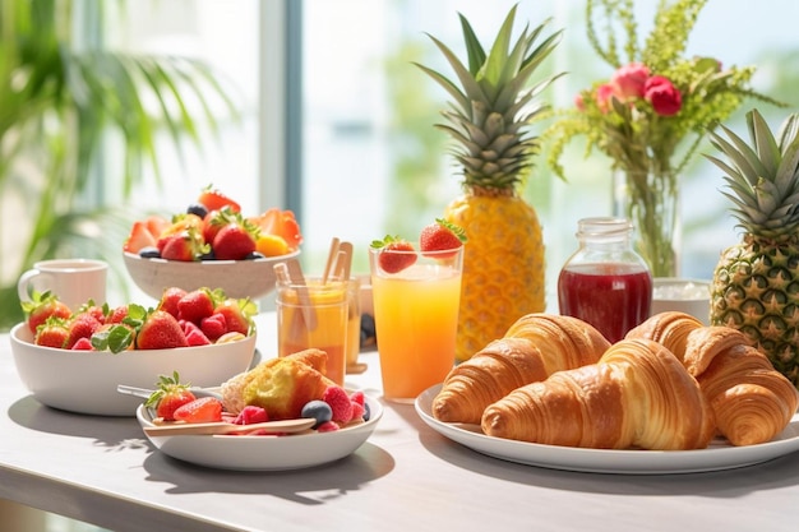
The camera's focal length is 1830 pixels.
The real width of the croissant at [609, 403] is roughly 0.2 feet.
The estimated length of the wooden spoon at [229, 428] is 0.4 feet.
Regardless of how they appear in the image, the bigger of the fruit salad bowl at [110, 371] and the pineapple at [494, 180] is the pineapple.
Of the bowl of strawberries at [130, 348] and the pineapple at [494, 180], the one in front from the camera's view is the bowl of strawberries.
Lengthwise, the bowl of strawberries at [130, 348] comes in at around 0.6 feet.
